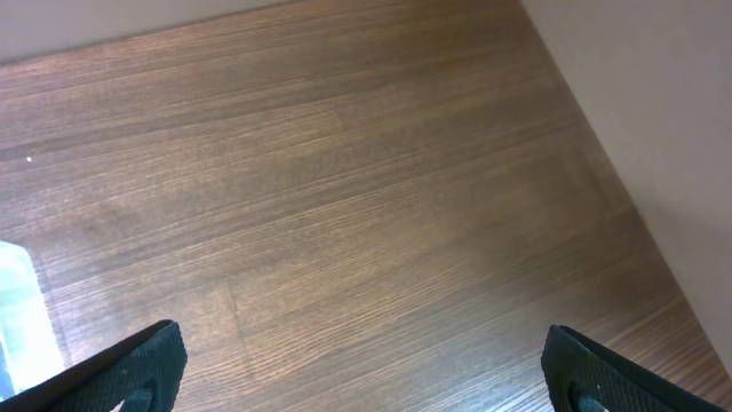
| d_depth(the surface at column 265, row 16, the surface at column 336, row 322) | 7.2 cm |
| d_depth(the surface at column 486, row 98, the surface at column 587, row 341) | 38.9 cm |
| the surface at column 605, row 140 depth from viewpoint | 48.1 cm |
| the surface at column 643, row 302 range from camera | 43.9 cm |
